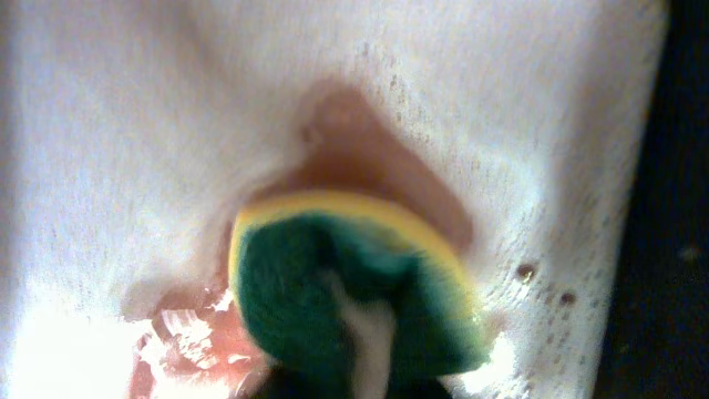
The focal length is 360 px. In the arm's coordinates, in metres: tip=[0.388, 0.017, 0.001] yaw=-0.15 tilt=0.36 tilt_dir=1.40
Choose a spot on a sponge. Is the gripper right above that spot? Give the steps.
Sponge: at (308, 233)
Spot straight below the gripper: (352, 327)
Offset right in the image ≈ -0.011 m
Offset up in the image ≈ 0.028 m
Image right, in the arm's axes = (cos(yaw), sin(yaw)) = (cos(-0.15), sin(-0.15)) = (0.989, -0.149)
Image up, in the arm's axes = (-sin(yaw), cos(yaw)) = (0.149, 0.989)
Move = offset right × image right + offset up × image up = -0.011 × (0.989, -0.149) + 0.028 × (0.149, 0.989) = (-0.007, 0.029) m
New position = tip + move = (0.388, 0.017) + (-0.007, 0.029) = (0.381, 0.046) m
Length of the move = √((-0.007)² + 0.029²) = 0.030 m
Lined up (within 0.02 m)? 0.030 ≥ 0.02, so no
